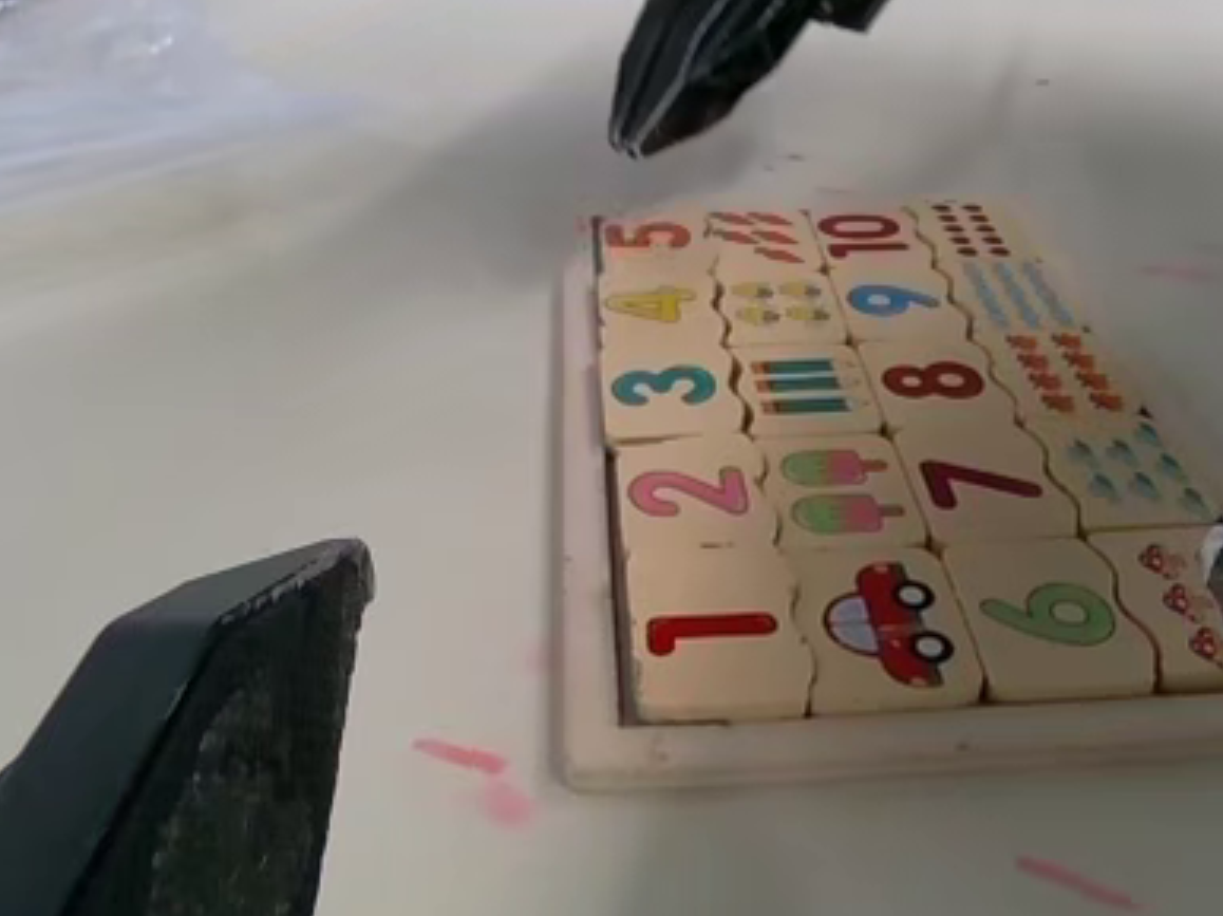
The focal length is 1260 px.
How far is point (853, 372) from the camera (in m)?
0.272
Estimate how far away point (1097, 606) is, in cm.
21.1
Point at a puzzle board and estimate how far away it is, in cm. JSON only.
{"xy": [882, 518], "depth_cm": 22.9}
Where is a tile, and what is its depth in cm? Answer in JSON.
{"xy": [1050, 635], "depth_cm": 20.4}
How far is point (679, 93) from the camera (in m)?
0.302
